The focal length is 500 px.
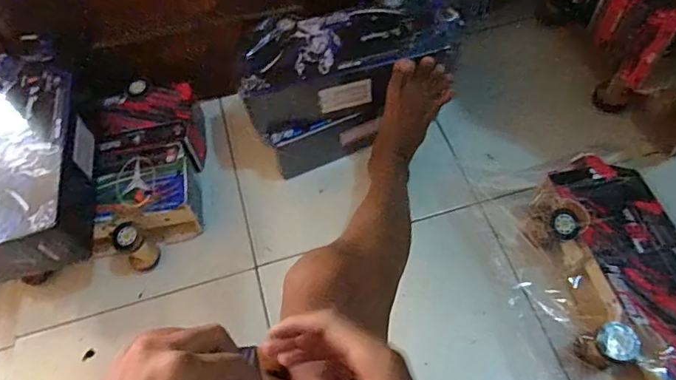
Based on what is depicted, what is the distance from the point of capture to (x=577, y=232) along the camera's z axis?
712 millimetres

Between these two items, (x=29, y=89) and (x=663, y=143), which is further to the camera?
(x=663, y=143)

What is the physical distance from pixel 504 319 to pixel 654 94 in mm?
479

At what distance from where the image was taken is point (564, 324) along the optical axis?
0.72 metres

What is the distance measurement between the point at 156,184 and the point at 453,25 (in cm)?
53.3

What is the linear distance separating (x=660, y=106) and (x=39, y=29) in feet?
3.39

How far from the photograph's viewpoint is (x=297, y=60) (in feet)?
2.52

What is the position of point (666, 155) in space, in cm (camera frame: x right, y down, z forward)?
(57.7, -6.0, 87.5)

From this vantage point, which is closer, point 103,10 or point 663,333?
point 663,333

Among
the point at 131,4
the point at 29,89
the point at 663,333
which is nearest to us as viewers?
the point at 663,333

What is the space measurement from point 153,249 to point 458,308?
51.6 centimetres

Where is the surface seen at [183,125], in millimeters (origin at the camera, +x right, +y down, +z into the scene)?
(-266, -112, 854)

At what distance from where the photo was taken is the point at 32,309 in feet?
2.62

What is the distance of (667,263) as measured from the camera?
0.68 metres

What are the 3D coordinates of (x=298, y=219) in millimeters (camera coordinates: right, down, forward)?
(-69, 51, 858)

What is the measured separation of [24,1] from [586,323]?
37.86 inches

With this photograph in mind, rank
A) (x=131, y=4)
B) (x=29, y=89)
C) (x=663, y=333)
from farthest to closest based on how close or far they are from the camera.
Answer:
(x=131, y=4) → (x=29, y=89) → (x=663, y=333)

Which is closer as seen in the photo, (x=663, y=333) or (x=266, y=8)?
(x=663, y=333)

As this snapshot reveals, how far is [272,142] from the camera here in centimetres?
82.8

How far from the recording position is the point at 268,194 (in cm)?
88.7

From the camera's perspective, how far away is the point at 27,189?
0.67 meters

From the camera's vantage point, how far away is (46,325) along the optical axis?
791 mm

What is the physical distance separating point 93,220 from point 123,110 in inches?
9.23
